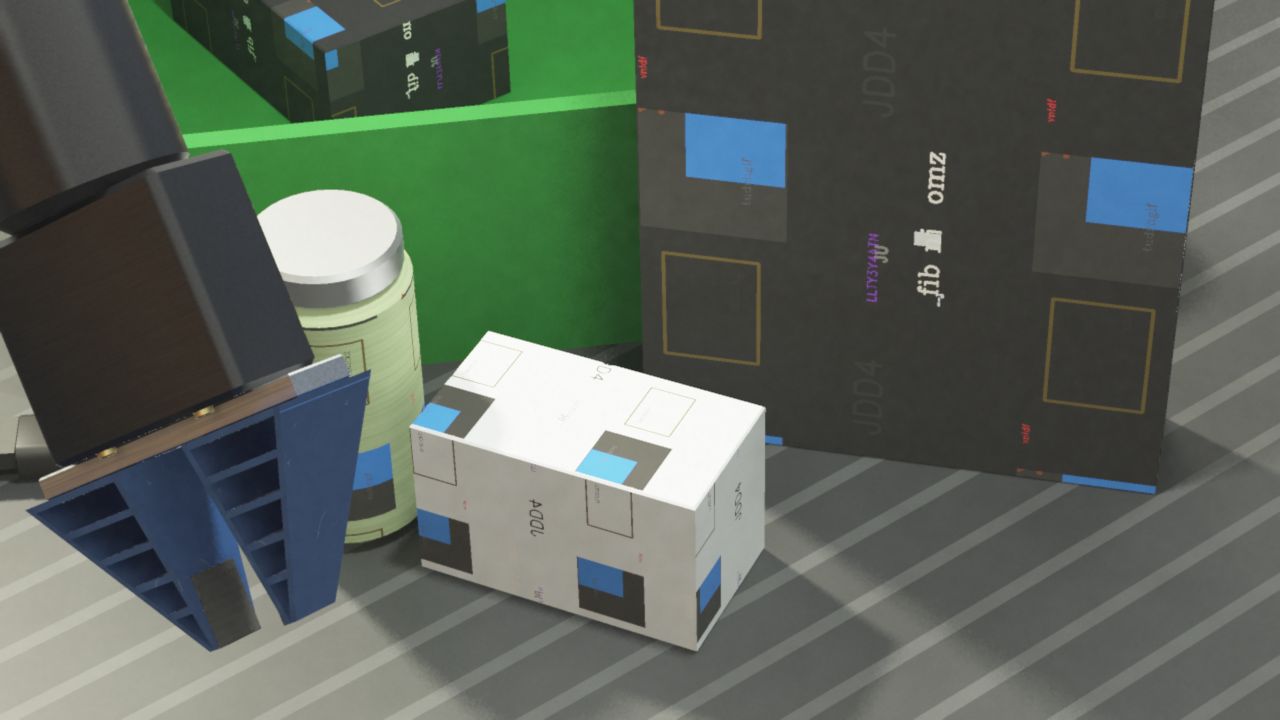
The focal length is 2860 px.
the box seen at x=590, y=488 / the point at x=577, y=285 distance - 17.3 cm.
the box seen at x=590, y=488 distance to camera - 104.2 cm.
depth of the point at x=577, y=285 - 119.6 cm.
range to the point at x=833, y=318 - 111.6 cm.
